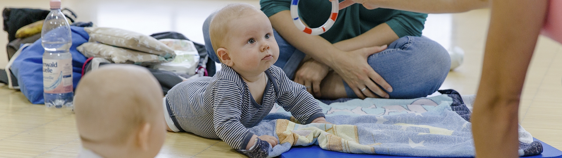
Looking at the beige cushion at 120,54 and the striped long-sleeve onesie at 235,104, the one further back is the beige cushion.
The estimated distance from the blue jeans at 390,63 to the striped long-sleeve onesie at 235,104 is 0.52 m.
From where the picture was taken, the spot at pixel 489,66 is about 1.08 m away.
The blue jeans at 390,63 appears at a camera distance of 1.81 m.
The spot at pixel 483,117 appears at a camera distance of 1.10 m.
The spot at pixel 495,96 lies at roughly 1.09 m from the camera.
The distance from the camera to the spot at pixel 181,100 is 1.57 m.
